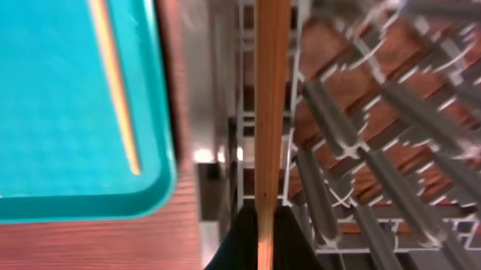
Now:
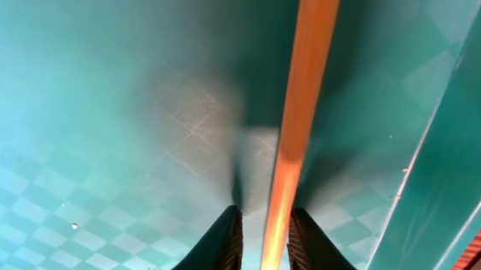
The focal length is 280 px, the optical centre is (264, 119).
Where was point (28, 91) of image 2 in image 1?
out of view
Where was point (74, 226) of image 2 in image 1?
out of view
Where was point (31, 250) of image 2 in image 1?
out of view
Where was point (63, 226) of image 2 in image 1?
out of view
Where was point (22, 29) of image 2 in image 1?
out of view
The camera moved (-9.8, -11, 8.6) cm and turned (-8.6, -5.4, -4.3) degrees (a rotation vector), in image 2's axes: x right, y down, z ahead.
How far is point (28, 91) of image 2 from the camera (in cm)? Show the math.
Same point in image 1: out of view, so can't triangulate
Estimated depth: about 8.0 cm
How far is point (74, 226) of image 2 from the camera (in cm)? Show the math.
Same point in image 1: out of view, so can't triangulate
Estimated depth: about 11.6 cm
